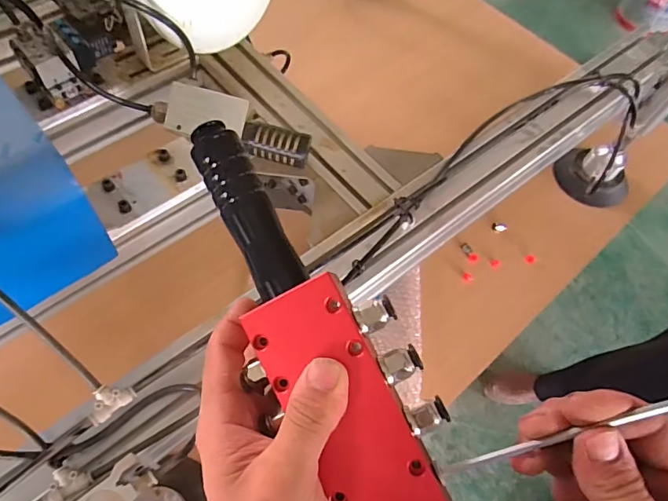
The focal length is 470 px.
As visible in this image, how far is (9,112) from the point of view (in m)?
0.396

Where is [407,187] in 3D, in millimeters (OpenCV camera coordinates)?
(89, -75, 600)

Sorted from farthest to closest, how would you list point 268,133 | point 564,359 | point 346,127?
point 564,359 → point 346,127 → point 268,133

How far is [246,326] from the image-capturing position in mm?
214

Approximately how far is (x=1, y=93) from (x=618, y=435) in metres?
0.508

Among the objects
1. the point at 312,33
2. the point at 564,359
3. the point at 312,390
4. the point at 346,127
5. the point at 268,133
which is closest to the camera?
the point at 312,390

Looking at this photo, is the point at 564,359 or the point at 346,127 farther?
the point at 564,359

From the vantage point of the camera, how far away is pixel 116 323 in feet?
2.244

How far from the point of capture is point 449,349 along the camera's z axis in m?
0.740

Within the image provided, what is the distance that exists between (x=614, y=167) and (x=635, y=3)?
175.5 cm

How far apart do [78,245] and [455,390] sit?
1.827ft

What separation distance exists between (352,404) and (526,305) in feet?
2.224

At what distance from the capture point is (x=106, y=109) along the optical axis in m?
0.623

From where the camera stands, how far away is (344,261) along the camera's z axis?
0.535 meters

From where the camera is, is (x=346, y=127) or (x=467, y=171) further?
(x=346, y=127)

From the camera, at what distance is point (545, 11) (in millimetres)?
2215

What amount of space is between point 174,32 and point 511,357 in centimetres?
130.5

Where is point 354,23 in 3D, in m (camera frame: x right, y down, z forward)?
(0.040, -0.493, 1.097)

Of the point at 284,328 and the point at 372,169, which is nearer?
the point at 284,328

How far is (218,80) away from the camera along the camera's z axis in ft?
2.200

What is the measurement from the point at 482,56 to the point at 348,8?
1.029 feet

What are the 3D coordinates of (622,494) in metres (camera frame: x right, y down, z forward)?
(0.115, 0.098, 0.187)

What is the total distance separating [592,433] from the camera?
0.636 feet
